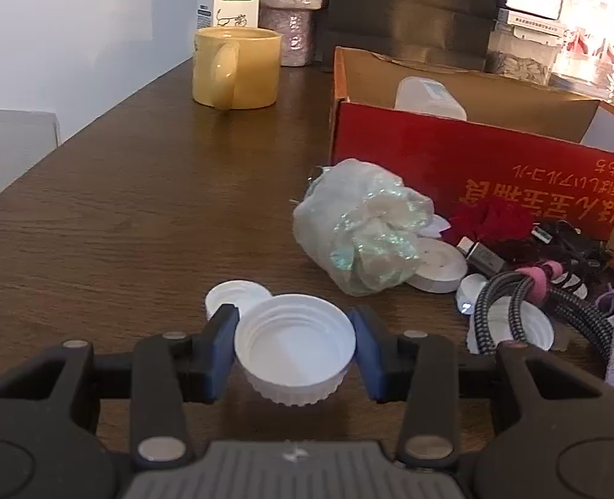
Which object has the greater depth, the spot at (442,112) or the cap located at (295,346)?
spot at (442,112)

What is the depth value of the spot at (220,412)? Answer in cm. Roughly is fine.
16

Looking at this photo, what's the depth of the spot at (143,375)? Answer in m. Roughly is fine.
0.08

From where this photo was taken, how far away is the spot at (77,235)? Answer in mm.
245

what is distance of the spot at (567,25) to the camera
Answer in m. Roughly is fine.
0.65

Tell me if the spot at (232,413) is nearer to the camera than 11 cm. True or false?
False

